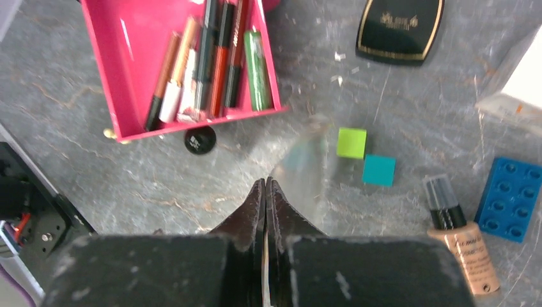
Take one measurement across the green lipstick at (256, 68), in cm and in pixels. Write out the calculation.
Real size: about 6.8 cm
Opposite edges: (251, 30), (262, 110)
Apparent size = sqrt((262 - 251)^2 + (110 - 30)^2) = 81 px
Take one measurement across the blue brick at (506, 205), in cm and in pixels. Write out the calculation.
Real size: about 6.3 cm
Opposite edges: (497, 236), (521, 161)
Apparent size = sqrt((521 - 497)^2 + (236 - 161)^2) = 79 px
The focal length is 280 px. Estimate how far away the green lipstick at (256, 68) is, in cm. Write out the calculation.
Depth = focal length * real size / apparent size = 280 * 6.8 / 81 = 23.5 cm
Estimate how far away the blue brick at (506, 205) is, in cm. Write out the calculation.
Depth = focal length * real size / apparent size = 280 * 6.3 / 79 = 22.3 cm
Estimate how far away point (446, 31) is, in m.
0.251
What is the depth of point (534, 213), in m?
0.224
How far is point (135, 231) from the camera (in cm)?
34.7
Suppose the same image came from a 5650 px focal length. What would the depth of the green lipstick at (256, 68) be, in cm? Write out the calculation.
Depth = focal length * real size / apparent size = 5650 * 6.8 / 81 = 474.3 cm
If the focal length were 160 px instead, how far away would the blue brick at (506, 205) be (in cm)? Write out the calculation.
Depth = focal length * real size / apparent size = 160 * 6.3 / 79 = 12.8 cm
